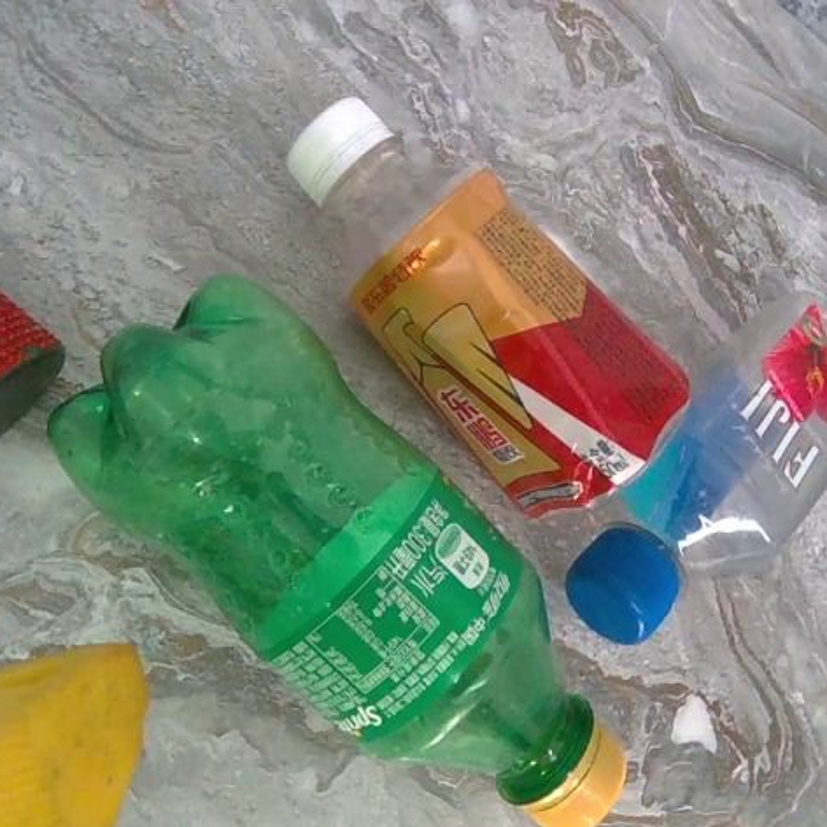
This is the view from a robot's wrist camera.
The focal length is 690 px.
Choose false or true: the Fiji bottle at (785, 398) is to the right of the green bottle at (225, 442).
A. false B. true
Answer:
B
A guess about which side of the Fiji bottle at (785, 398) the green bottle at (225, 442) is on turned out incorrect. Which side was guessed, right or left?
A. left B. right
Answer:
B
If the Fiji bottle at (785, 398) were picked up and set down right beside the green bottle at (225, 442), would it have moved mostly away from the camera or toward the camera?
A. toward the camera B. away from the camera
Answer:
A
